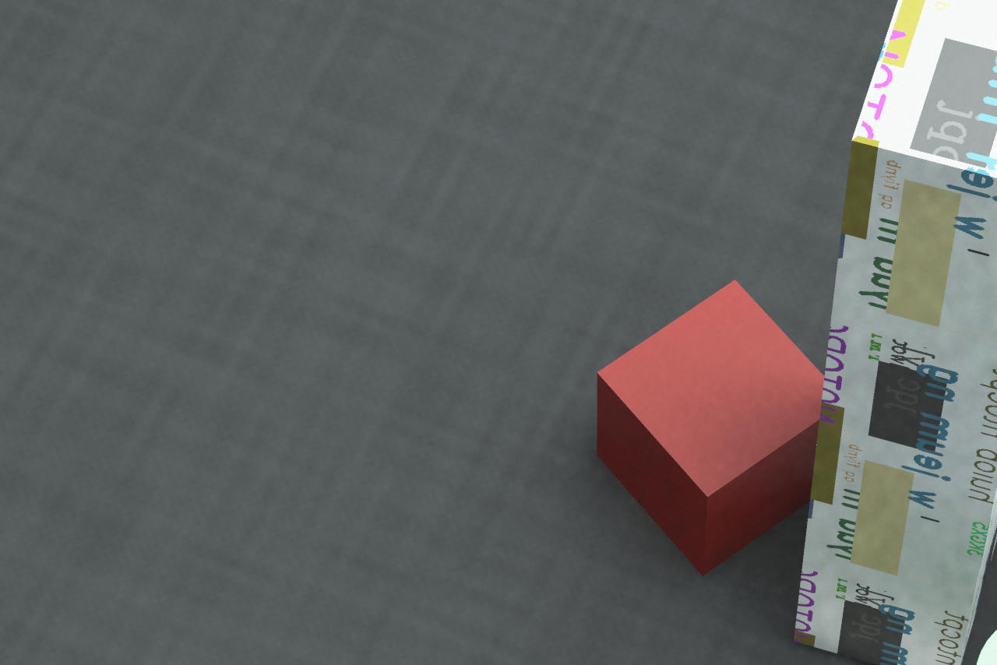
Question: How far is the block @ (713, 426) located from pixel (297, 259), in mm? Digits only.
Answer: 123

Question: I need to know which is nearer the camera, pixel (884, 255) or the block @ (713, 426).
Answer: pixel (884, 255)

Question: depth from camera for pixel (713, 560)
In mm, please. Digits only.
Answer: 808

Question: What's the depth of pixel (297, 259) in this frame, in mm? Digits only.
Answer: 855

Question: Please tell me the depth of pixel (864, 457) as seen from the camera. In mm, please. Digits only.
Answer: 718

Question: How far is pixel (864, 457) from pixel (819, 595), in mm? Digits only.
Answer: 67

Question: For this image, determine the depth of pixel (925, 451). In mm, please. Digits only.
Answer: 708

Question: Tell me the distance from the camera to pixel (79, 326). In mm, please. Digits only.
Answer: 847

